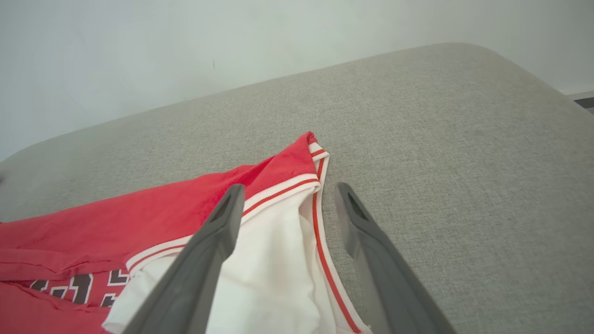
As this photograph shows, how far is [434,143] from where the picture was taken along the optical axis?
0.687 ft

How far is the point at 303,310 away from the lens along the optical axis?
0.134 meters

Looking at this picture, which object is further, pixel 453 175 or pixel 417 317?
pixel 453 175

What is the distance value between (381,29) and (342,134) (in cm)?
39.1

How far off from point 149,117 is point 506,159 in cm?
48.2

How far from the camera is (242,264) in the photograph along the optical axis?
0.508 ft

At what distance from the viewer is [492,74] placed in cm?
27.3

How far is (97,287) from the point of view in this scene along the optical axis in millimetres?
186

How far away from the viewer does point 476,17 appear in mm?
461

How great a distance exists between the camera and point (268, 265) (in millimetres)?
151

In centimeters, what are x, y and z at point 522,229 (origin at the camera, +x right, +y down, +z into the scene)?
(15.3, 3.1, 14.9)

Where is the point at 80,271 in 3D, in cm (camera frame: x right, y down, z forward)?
(-19.5, 7.9, 19.6)

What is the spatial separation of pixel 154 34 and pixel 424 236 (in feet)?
2.097

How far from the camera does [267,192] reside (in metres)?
0.181

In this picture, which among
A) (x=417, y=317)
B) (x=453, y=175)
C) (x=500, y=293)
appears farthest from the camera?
(x=453, y=175)

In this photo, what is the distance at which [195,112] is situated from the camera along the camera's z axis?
355mm

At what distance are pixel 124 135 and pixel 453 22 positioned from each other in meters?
0.670

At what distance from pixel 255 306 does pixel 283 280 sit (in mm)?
23

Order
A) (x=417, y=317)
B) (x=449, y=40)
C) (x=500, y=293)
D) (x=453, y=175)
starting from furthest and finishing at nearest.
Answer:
(x=449, y=40), (x=453, y=175), (x=500, y=293), (x=417, y=317)

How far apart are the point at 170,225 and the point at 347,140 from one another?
18.5cm

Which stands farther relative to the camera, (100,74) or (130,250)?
(100,74)

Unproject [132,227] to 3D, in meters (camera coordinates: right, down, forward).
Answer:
(-0.155, 0.041, 0.211)

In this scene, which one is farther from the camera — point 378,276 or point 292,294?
point 292,294
